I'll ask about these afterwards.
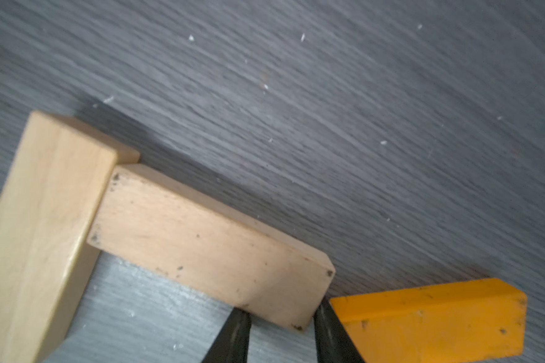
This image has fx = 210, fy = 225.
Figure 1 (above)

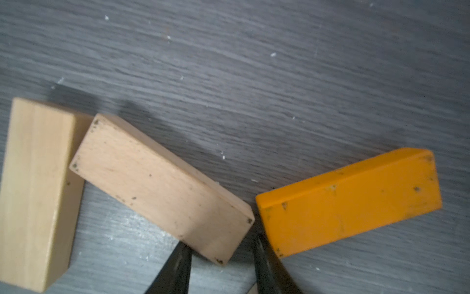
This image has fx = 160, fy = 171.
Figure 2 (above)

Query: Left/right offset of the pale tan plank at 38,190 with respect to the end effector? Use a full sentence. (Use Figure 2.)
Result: For the fingers to line up with the pale tan plank at 38,190, the hand should shift 9.2 centimeters to the left.
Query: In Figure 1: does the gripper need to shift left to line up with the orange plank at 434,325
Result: no
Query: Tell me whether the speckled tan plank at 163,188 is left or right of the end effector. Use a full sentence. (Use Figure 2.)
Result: The speckled tan plank at 163,188 lies to the gripper's left.
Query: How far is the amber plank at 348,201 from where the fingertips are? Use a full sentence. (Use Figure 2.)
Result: Measured from the fingertips, the amber plank at 348,201 is 6.6 centimeters away.
